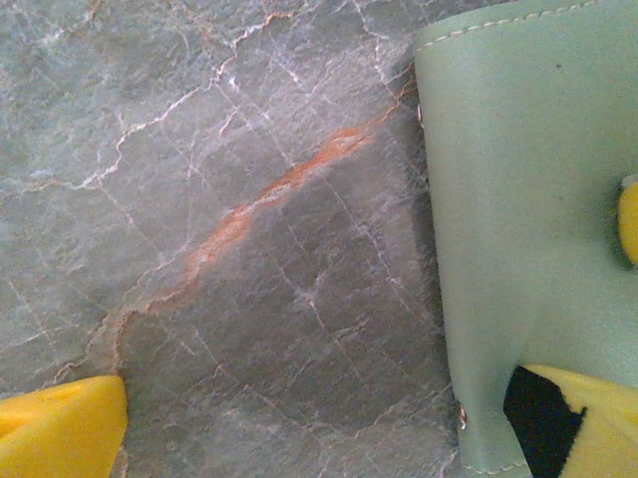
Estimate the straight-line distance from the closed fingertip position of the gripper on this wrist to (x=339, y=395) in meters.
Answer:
0.009

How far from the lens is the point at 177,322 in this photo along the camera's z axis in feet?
0.311

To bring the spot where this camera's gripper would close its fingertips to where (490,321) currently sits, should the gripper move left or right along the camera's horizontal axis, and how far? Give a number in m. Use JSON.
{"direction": "right", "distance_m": 0.038}

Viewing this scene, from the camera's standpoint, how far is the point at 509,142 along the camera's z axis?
0.078 metres

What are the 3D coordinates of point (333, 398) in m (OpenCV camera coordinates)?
(0.005, 0.041, 0.100)

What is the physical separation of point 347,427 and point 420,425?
1.9 cm

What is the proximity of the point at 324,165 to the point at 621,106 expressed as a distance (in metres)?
0.062

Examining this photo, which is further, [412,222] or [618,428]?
[412,222]

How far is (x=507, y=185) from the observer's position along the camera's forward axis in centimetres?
8.0

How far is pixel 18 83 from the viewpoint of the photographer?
87mm

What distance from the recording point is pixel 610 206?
0.083 meters

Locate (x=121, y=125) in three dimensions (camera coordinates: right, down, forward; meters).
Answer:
(-0.044, -0.026, 0.089)

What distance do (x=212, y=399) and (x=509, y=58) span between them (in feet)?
0.329

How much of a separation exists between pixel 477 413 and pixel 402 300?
31mm

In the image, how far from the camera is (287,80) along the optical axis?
9.0cm

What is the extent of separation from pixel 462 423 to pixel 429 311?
0.028 meters

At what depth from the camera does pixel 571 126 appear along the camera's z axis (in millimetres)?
78

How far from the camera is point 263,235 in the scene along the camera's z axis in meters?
0.094

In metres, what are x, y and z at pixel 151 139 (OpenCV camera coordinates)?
(-0.037, -0.023, 0.090)

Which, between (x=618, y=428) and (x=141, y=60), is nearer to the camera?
(x=618, y=428)

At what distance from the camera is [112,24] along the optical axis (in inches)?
3.40

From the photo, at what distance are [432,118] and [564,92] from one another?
2.6 centimetres

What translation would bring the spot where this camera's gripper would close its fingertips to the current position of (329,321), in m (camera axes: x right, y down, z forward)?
(0.003, -0.015, 0.004)

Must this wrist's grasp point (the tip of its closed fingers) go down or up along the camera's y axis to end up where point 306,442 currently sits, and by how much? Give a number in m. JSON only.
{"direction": "down", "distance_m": 0.018}
